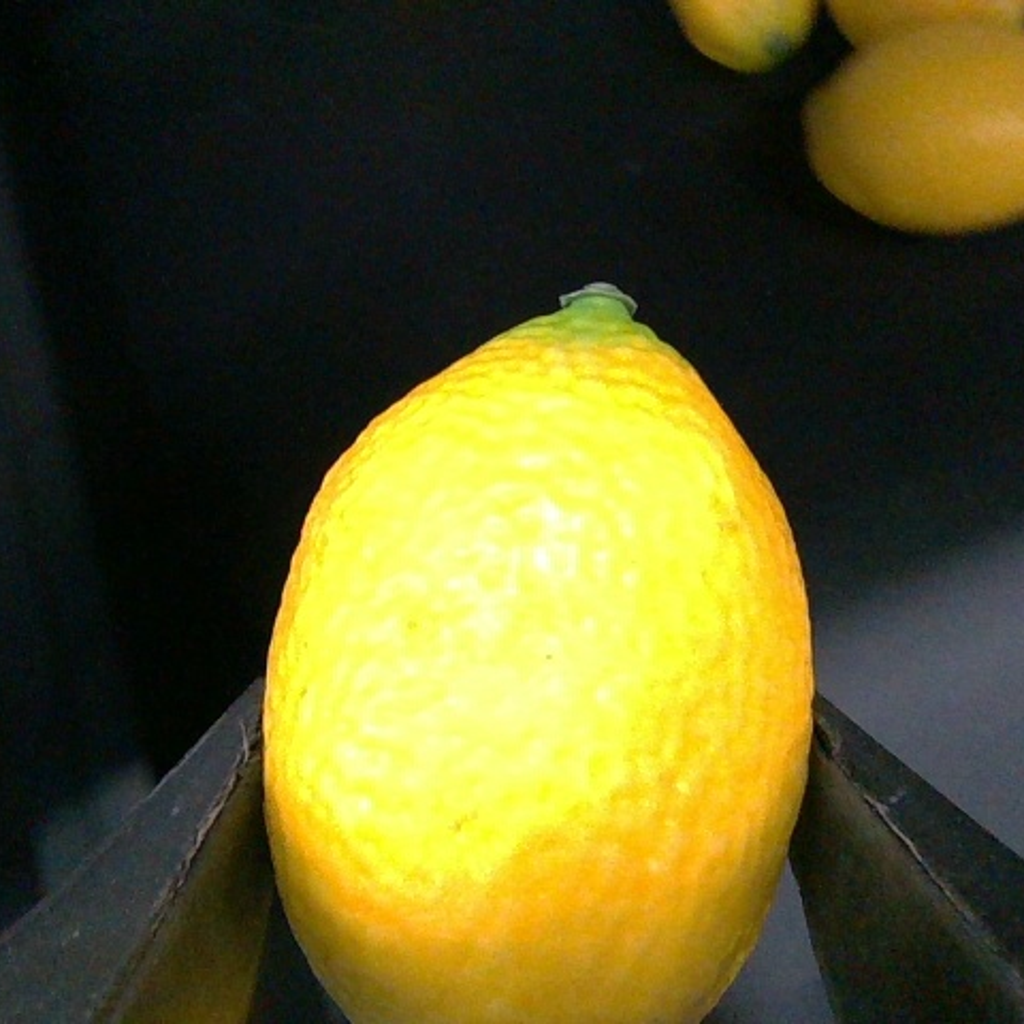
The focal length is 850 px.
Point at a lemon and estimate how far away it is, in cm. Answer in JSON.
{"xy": [538, 670], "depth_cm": 6.8}
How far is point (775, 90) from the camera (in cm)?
34.9
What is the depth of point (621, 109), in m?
0.371
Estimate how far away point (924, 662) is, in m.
0.276
